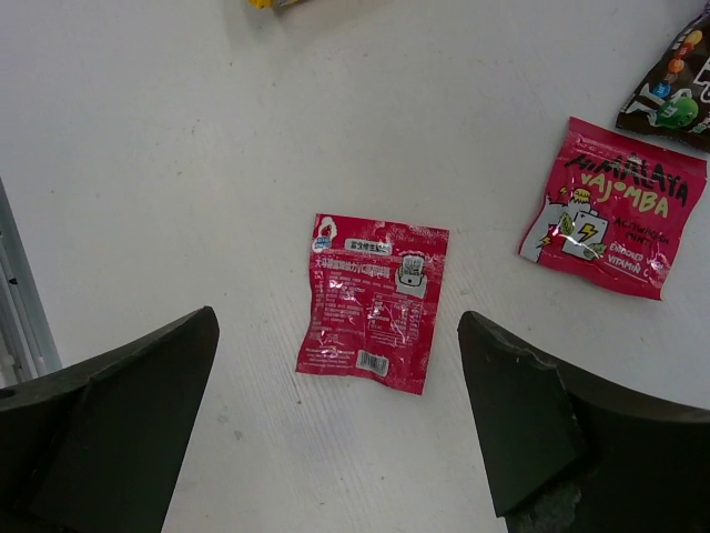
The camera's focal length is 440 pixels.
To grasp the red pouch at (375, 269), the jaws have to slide right.
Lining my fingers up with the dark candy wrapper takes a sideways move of 19.9 centimeters to the right.
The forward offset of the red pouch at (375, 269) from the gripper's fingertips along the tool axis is 10.3 centimeters.
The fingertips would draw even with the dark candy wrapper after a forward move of 16.7 centimeters.
